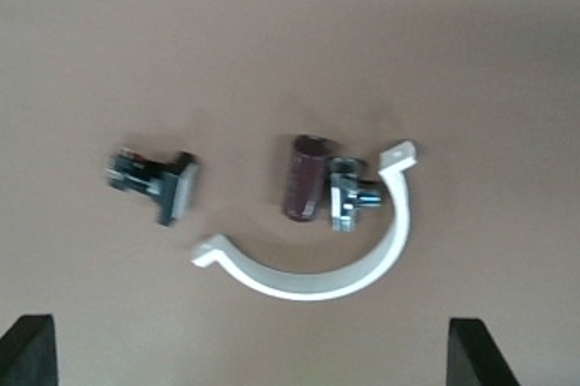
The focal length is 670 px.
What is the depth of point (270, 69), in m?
0.483
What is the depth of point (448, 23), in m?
0.458
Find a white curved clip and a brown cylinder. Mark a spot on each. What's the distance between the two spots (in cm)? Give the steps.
White curved clip: pixel (359, 275), depth ≈ 54.1 cm
Brown cylinder: pixel (306, 186), depth ≈ 49.6 cm
Gap in the image plane ≈ 9.0 cm
Depth gap = 54.1 - 49.6 = 4.5 cm
Distance = sqrt(gap in the image plane^2 + depth gap^2) = sqrt(9.0^2 + 4.5^2) = 10.1 cm
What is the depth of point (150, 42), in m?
0.480
